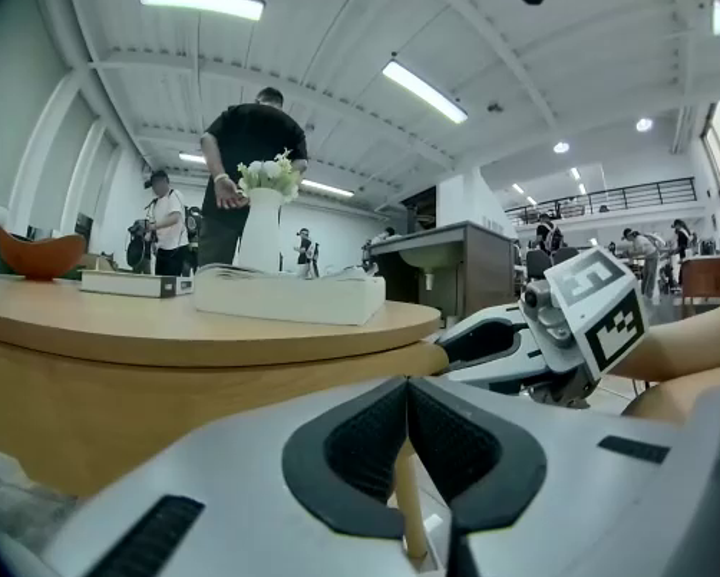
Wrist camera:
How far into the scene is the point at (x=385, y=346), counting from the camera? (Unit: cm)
Around 15.9 cm
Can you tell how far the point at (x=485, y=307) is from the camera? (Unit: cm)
Around 84.7 cm
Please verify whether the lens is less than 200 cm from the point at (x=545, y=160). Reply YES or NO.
NO
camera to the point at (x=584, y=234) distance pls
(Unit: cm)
Around 314.9 cm
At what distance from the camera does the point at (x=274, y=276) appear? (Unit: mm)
Around 187 mm
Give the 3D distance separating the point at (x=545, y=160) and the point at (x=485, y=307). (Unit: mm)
Around 3815 mm
